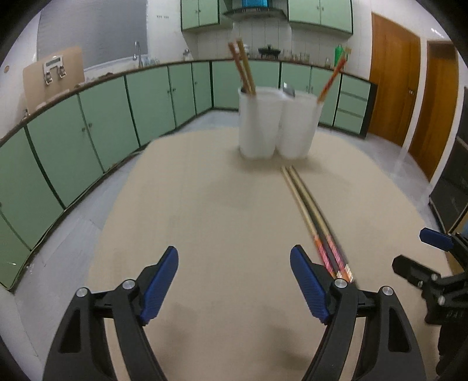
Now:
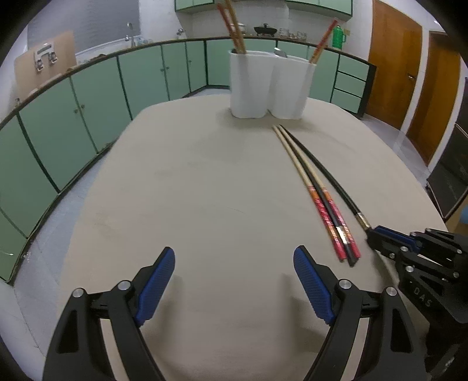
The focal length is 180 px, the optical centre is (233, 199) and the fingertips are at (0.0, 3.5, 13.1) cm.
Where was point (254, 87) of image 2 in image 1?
[263, 129]
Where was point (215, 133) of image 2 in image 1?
[224, 177]
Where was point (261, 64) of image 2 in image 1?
[271, 107]
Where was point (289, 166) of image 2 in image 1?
[296, 213]
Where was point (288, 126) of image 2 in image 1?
[295, 168]
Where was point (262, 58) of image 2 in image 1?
[272, 101]
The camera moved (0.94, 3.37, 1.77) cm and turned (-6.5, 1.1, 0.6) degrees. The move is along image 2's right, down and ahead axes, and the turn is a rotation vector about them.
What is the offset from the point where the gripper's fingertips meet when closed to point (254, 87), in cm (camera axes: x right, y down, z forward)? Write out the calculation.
Same point in image 1: (263, 129)
Lens distortion: too large to triangulate
Depth ≈ 25.3 cm
Right of the camera ≈ 3.3 cm
Down from the camera ≈ -18.3 cm
Offset = (right, down, depth) − fingertips = (3.3, -18.3, 25.3) − (0.0, 3.5, 13.1) = (3.3, -21.8, 12.2) cm
Between the fingers? no
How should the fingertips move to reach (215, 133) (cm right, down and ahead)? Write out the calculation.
Same point in image 1: (224, 177)
Lens distortion: too large to triangulate
Depth ≈ 26.6 cm
Right of the camera ≈ -2.9 cm
Down from the camera ≈ -10.2 cm
Offset = (right, down, depth) − fingertips = (-2.9, -10.2, 26.6) − (0.0, 3.5, 13.1) = (-2.9, -13.7, 13.5) cm
Between the fingers? no
